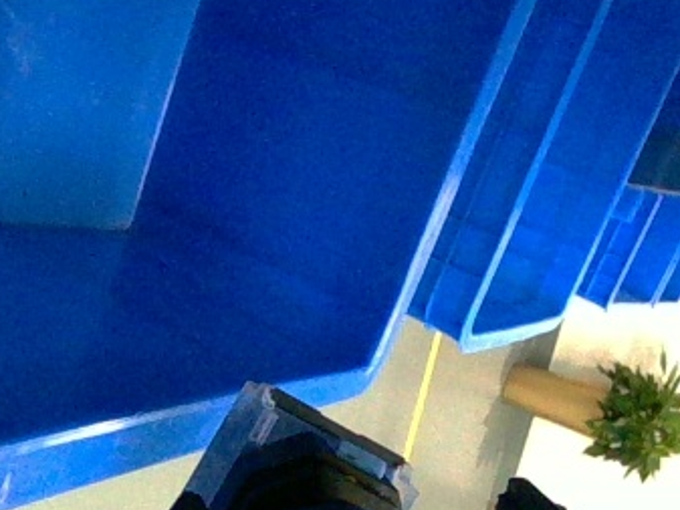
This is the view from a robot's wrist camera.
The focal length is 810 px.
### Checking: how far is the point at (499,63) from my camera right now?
39.1 cm from the camera.

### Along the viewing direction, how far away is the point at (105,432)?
Approximately 24.0 cm.

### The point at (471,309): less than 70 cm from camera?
Yep.

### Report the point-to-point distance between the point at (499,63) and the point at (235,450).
Estimated: 30.8 cm.

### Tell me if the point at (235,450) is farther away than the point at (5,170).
Nope.

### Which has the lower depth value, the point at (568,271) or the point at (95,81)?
Going with the point at (95,81).

